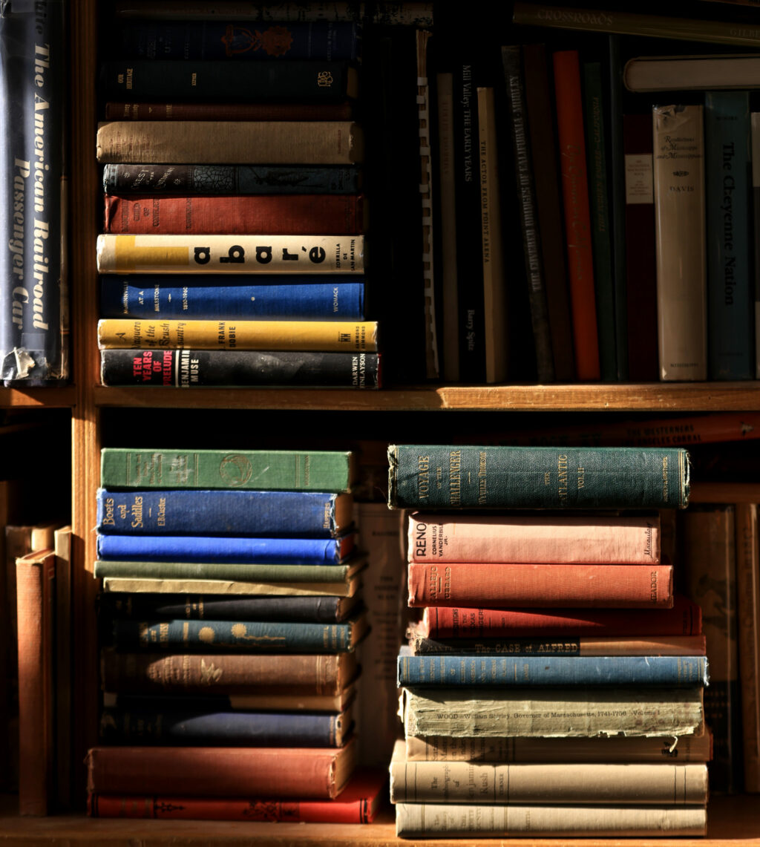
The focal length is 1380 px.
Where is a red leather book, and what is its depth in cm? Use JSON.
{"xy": [576, 212], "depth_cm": 109.5}
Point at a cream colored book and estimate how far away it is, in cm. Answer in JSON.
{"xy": [680, 240], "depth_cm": 106.8}
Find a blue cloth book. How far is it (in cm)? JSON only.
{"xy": [552, 671], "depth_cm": 104.5}
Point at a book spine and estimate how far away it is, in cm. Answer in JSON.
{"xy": [527, 208], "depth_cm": 109.5}
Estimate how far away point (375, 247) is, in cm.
111.7
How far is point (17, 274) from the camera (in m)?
1.06
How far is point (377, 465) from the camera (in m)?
1.15
